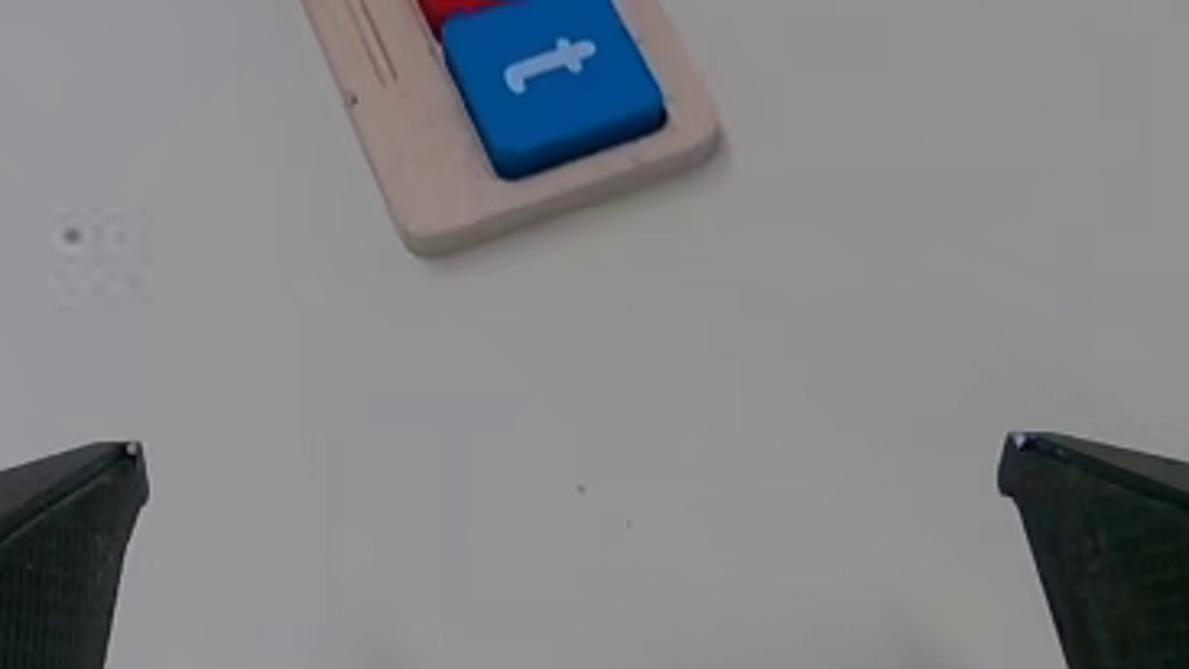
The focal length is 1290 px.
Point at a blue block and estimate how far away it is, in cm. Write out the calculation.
Location: (553, 79)
Opposite edges: (470, 105), (635, 47)
Apparent size = sqrt((635 - 470)^2 + (105 - 47)^2) = 175 px
True size ≈ 3.0 cm
Depth = focal length * true size / apparent size = 1290 * 3.0 / 175 = 22.1 cm
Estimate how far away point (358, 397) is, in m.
0.198
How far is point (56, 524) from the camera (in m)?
0.085
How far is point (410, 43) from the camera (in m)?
0.219
